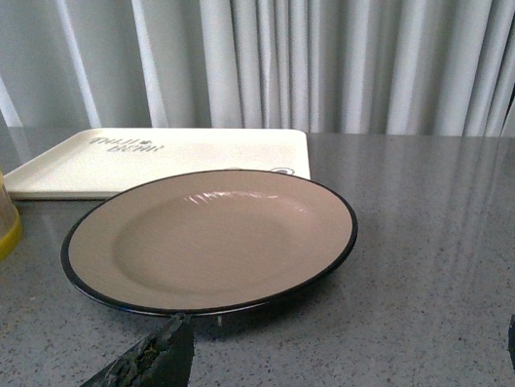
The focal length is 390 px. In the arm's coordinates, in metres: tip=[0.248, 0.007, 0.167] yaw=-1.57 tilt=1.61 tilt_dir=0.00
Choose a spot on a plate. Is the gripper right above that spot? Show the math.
Plate: at (206, 243)
Going straight down, the gripper lands: below the picture
Error right in the picture ≈ -0.102 m
Error up in the picture ≈ 0.222 m
Picture right, in the arm's axes = (cos(yaw), sin(yaw)) = (cos(-1.57), sin(-1.57)) = (0.001, -1.000)
Picture up, in the arm's axes = (-sin(yaw), cos(yaw)) = (1.000, 0.001)
Move = error right * picture right + error up * picture up = -0.102 * (0.001, -1.000) + 0.222 * (1.000, 0.001) = (0.222, 0.102) m
Goal = tip + move = (0.248, 0.007) + (0.222, 0.102) = (0.470, 0.109) m
Distance to move = sqrt(0.222^2 + 0.102^2) = 0.244 m
Lined up (within 0.02 m)? 0.244 >= 0.02, so no
